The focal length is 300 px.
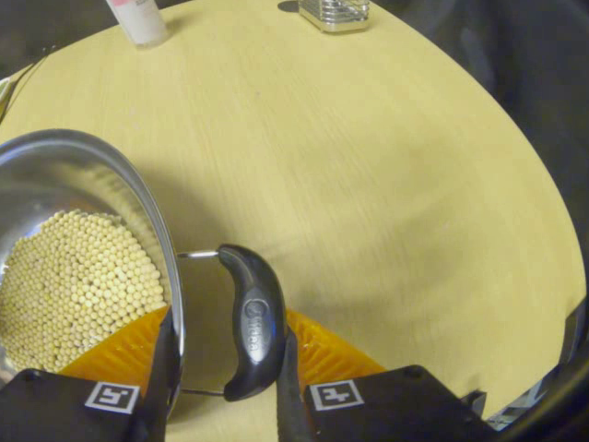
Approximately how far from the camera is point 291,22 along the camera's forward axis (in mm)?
330

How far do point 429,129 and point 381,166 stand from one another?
7.3cm

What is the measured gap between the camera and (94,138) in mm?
132

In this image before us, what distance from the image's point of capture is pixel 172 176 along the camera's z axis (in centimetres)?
23.0

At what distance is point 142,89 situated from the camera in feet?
0.92

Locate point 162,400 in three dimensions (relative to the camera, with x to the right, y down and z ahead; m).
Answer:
(-0.034, 0.064, 0.068)

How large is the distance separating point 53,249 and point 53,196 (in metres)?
0.05

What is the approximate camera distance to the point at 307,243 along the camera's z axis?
20.5cm

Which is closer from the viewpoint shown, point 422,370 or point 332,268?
point 422,370

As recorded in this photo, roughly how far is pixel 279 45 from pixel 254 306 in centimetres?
34.0

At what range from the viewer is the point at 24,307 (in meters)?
0.15

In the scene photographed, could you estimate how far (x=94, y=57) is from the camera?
32.6 cm

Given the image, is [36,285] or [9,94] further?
[9,94]

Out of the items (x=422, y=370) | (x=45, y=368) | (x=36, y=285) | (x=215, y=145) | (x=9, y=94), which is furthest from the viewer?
(x=9, y=94)

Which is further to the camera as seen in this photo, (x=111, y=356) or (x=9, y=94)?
(x=9, y=94)

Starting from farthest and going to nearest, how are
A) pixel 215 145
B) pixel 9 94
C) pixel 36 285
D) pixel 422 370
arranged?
pixel 9 94 > pixel 215 145 > pixel 36 285 > pixel 422 370

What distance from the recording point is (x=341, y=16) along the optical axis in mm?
282

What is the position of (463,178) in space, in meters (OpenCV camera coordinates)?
(0.148, -0.035, 0.224)

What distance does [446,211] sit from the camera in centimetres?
21.2

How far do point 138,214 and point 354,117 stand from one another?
20.2 centimetres

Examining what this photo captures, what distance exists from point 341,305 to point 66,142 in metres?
0.21

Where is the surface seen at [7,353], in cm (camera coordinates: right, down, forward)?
(-21.8, 14.1, 13.3)

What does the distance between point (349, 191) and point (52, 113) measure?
0.40 meters
